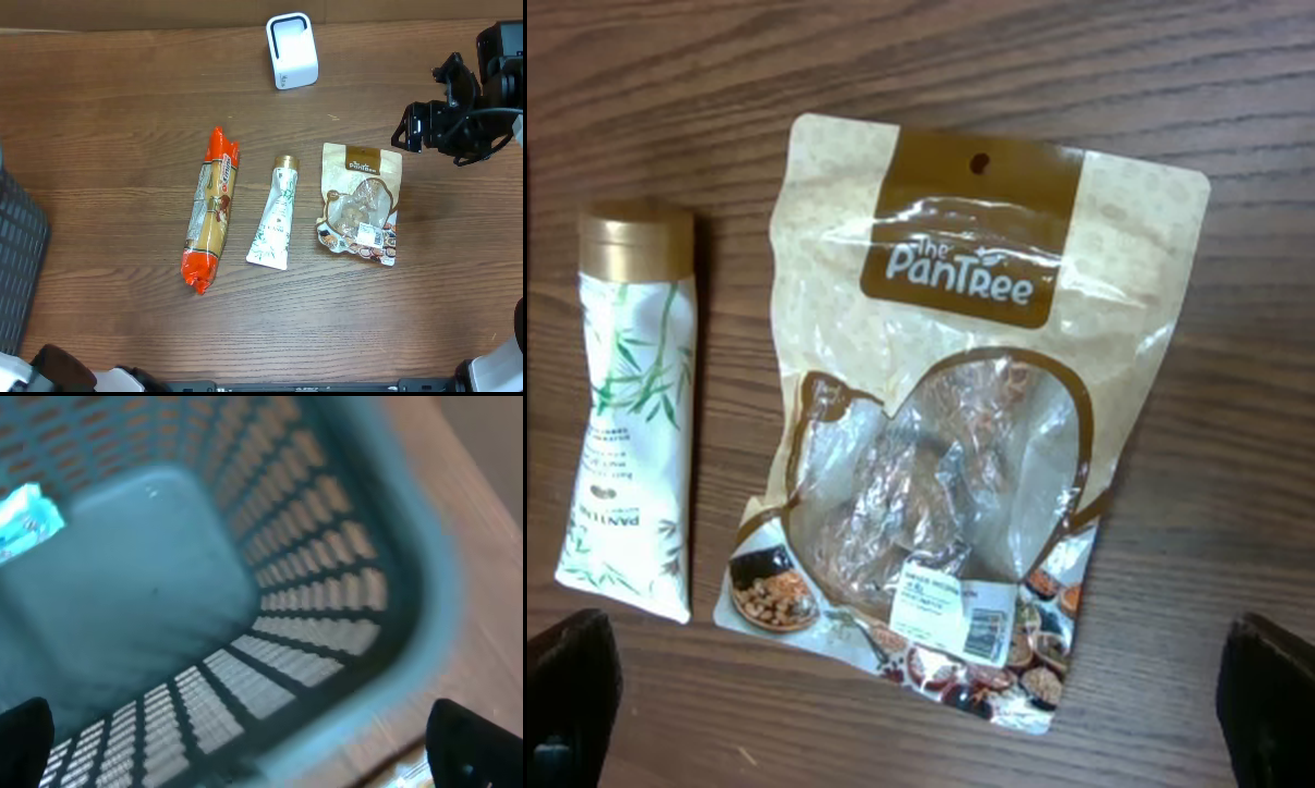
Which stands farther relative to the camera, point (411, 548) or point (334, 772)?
point (334, 772)

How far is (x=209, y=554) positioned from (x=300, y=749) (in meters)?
0.274

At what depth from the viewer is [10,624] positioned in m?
0.354

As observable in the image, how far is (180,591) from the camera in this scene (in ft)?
1.332

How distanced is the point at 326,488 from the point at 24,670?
350 millimetres

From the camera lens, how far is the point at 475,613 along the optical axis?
559 mm

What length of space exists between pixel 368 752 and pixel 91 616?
0.399m

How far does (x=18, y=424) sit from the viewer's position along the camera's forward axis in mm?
245

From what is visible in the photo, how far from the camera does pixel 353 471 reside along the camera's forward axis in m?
0.221

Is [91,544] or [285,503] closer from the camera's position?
[285,503]

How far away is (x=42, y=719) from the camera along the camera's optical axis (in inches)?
3.38

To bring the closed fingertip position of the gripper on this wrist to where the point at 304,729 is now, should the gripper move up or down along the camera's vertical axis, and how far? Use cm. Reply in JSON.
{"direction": "down", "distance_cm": 4.2}

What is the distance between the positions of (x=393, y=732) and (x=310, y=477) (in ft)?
1.305

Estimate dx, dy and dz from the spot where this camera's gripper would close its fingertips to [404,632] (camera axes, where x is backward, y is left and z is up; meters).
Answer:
(-0.129, -0.095, 0.009)

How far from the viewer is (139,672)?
384mm

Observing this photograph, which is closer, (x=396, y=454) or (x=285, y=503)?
(x=396, y=454)

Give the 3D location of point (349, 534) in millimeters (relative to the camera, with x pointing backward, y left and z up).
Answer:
(-254, -61, 41)

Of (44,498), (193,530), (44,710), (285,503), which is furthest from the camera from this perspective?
(193,530)

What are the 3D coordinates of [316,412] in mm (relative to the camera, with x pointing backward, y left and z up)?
(-219, -33, 110)

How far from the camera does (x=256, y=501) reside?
13.12 inches

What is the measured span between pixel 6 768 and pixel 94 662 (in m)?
0.328

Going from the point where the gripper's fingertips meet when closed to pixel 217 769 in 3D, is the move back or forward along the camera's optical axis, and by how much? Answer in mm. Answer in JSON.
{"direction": "forward", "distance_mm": 100}

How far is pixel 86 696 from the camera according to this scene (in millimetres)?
367

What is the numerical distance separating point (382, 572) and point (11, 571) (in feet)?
1.209

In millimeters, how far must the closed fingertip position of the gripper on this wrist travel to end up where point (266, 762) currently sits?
109

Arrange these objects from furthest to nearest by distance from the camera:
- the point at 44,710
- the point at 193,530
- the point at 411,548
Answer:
the point at 193,530 > the point at 411,548 > the point at 44,710

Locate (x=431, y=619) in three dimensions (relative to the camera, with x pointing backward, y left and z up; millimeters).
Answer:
(-219, -101, -17)
